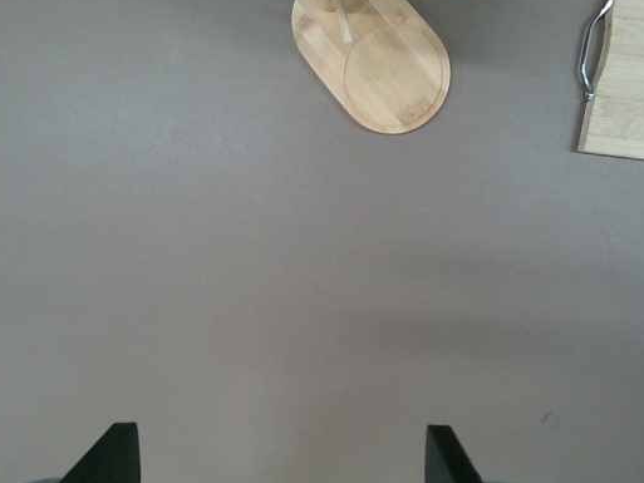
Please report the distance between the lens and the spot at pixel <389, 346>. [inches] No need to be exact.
The estimated depth of the spot at pixel <389, 346> from the camera is 26 inches.

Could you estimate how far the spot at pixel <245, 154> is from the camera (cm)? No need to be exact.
The distance from the camera to the spot at pixel <245, 154> is 62 centimetres.

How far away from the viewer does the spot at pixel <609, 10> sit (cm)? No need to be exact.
The spot at pixel <609, 10> sits 59 centimetres from the camera.

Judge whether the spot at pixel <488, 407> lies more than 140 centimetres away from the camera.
no

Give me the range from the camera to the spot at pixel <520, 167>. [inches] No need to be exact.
The range from the camera to the spot at pixel <520, 167> is 25 inches.

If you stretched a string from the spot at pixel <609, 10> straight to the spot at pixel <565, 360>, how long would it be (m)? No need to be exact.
The 3D distance between the spot at pixel <609, 10> and the spot at pixel <565, 360> comes to 0.44 metres.

